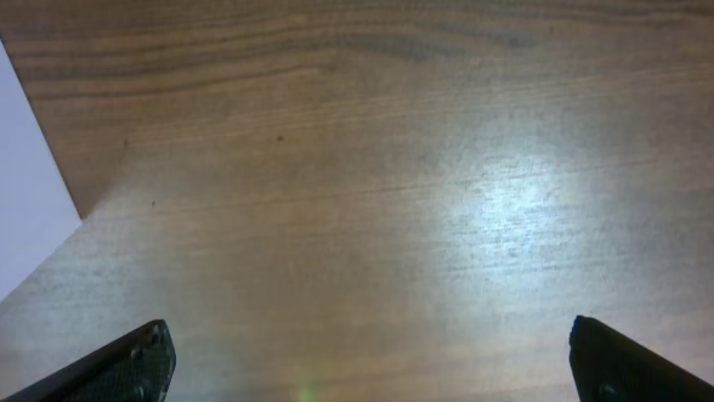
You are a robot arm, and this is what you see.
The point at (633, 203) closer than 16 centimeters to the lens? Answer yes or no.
no
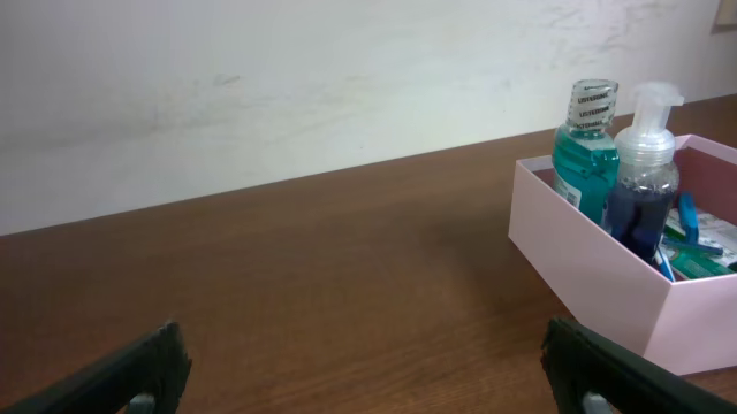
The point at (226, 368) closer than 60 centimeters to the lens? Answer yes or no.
yes
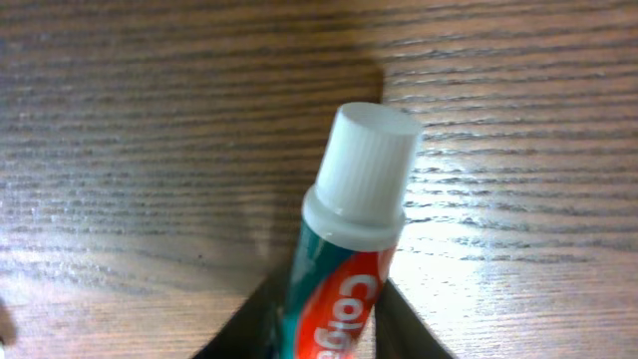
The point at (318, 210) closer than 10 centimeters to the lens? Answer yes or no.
yes
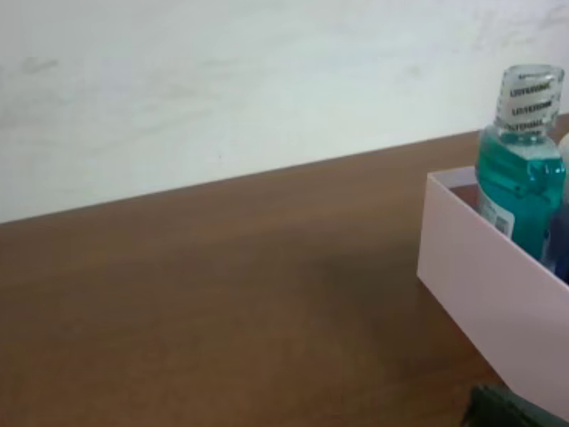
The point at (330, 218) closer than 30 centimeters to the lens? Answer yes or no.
no
